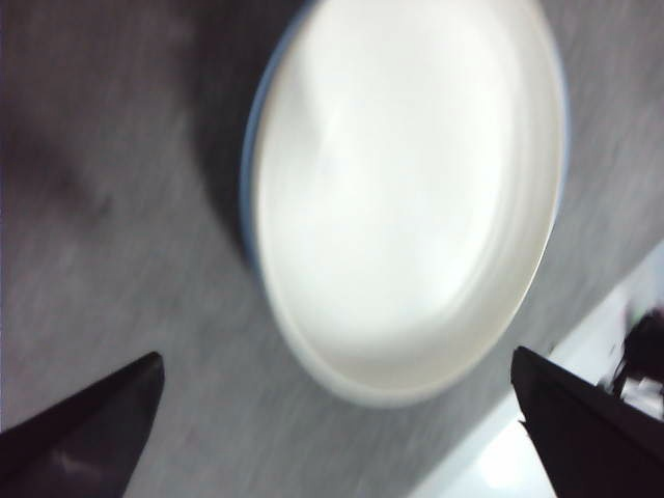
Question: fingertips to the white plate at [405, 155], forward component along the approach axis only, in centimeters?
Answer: 13.0

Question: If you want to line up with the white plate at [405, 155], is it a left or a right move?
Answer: right

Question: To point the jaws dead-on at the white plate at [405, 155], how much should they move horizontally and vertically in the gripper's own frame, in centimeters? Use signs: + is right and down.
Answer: 3.1, -3.3

